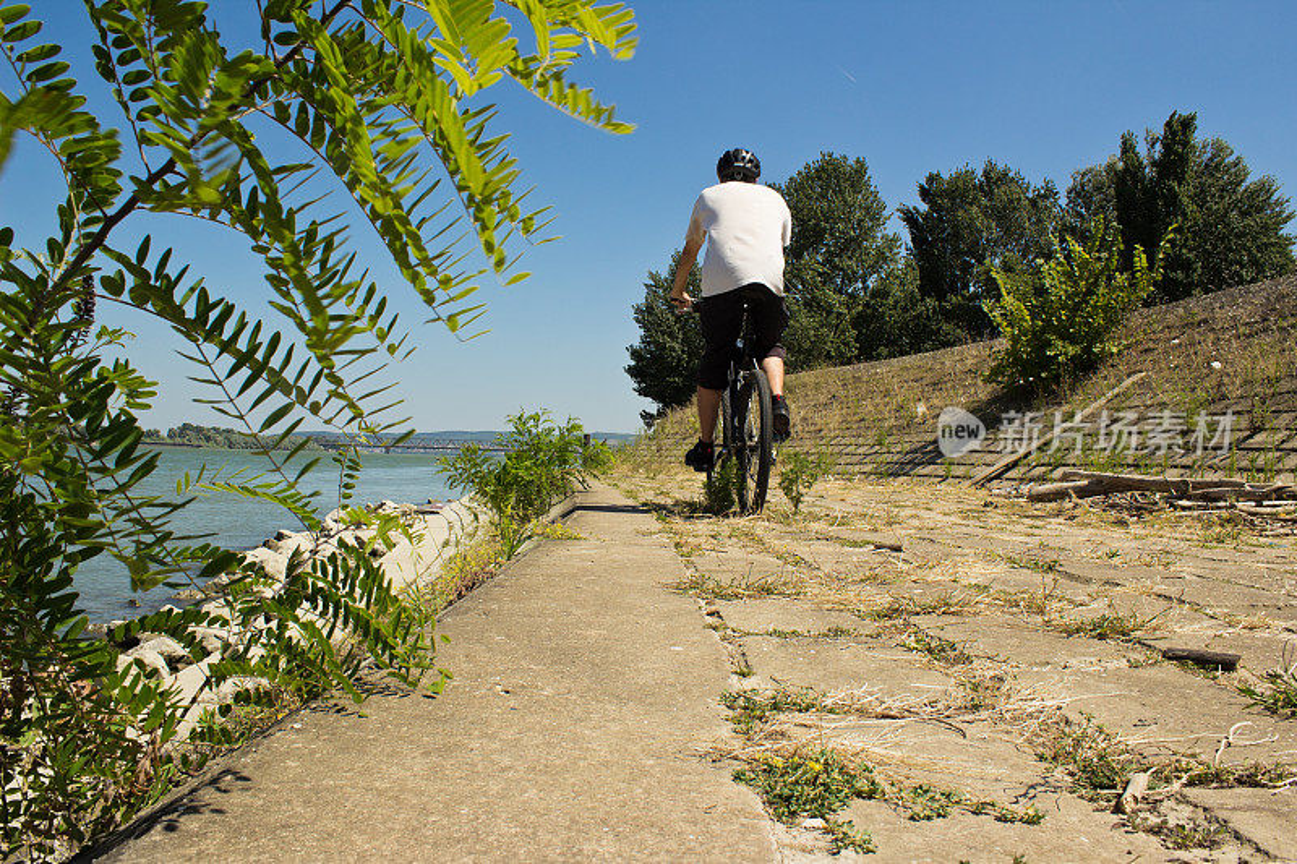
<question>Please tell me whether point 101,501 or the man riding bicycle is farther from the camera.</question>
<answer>the man riding bicycle</answer>
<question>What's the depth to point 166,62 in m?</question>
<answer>1.29 m</answer>
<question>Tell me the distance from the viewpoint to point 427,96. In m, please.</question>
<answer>1.28 m</answer>
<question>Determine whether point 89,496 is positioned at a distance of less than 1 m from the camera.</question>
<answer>no</answer>
